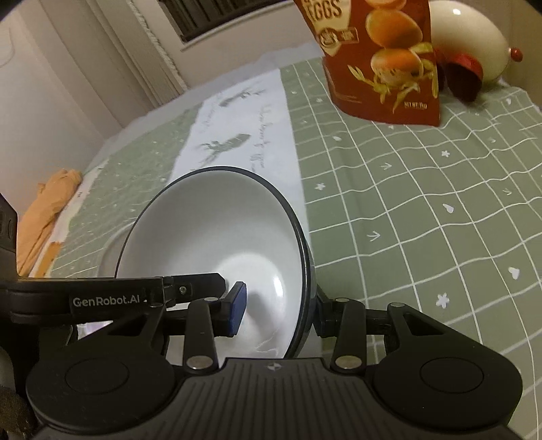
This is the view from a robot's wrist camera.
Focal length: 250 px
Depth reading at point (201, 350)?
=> approximately 6 centimeters
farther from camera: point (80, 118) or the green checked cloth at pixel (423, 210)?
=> point (80, 118)
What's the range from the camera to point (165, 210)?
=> approximately 14 centimeters
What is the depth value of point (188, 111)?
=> approximately 86 centimeters
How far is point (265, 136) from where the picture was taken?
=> approximately 49 centimeters
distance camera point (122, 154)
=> approximately 90 centimeters
